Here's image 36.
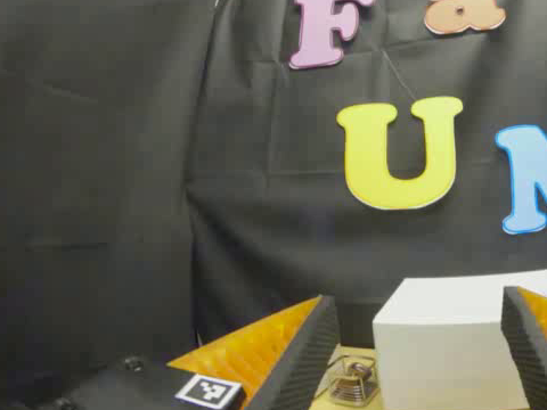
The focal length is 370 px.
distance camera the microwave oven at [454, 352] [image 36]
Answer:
Looks like 19.7 inches.
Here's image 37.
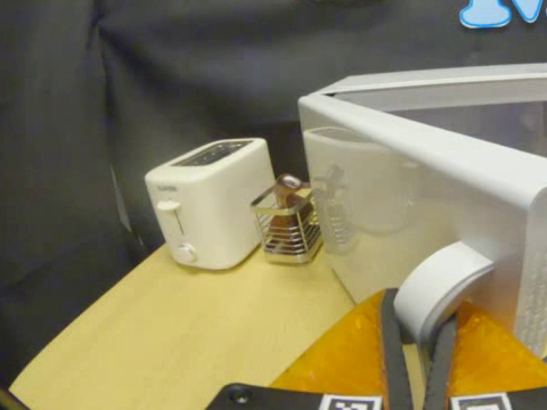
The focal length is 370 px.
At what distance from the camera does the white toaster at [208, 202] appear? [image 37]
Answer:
The camera is 21.2 inches from the white toaster at [208, 202].
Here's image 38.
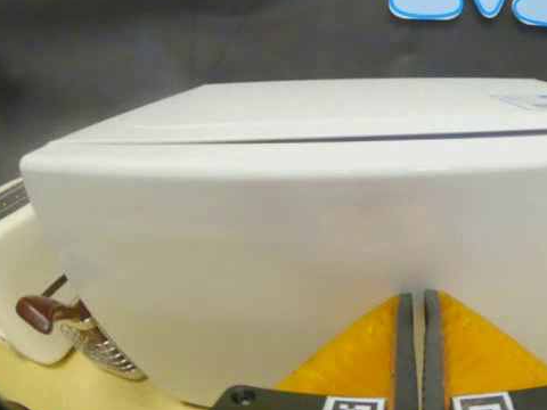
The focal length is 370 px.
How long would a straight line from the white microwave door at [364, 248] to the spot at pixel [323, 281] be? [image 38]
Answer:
Roughly 1.0 inches in a straight line.
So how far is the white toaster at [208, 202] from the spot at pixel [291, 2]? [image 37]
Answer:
Roughly 20.5 inches in a straight line.
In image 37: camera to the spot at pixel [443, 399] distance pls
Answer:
Estimated at 3.1 inches.
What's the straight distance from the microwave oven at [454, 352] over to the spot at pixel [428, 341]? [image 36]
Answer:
Approximately 1.9 inches.
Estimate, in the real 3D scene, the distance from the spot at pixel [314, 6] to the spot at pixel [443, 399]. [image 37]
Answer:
approx 31.7 inches
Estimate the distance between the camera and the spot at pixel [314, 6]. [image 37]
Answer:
That's 26.6 inches.
